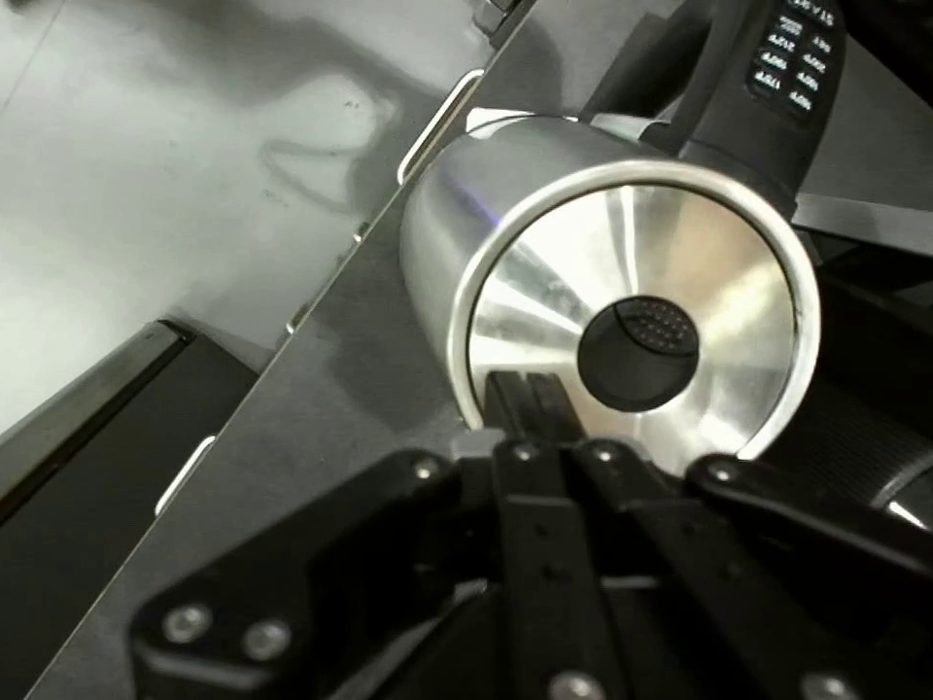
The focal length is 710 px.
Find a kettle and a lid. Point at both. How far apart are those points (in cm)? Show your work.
Kettle: pixel (608, 270), depth: about 21.6 cm
Lid: pixel (647, 297), depth: about 21.7 cm
Difference across the image: about 1.5 cm
Depth difference = 21.7 - 21.6 = 0.1 cm
Straight-line distance = sqrt(difference across the image^2 + depth difference^2) = sqrt(1.5^2 + 0.1^2) = 1.5 cm
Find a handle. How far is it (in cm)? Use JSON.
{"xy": [742, 56], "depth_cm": 21.9}
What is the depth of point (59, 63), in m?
1.257
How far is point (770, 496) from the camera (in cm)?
11.3
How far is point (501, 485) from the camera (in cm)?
11.6
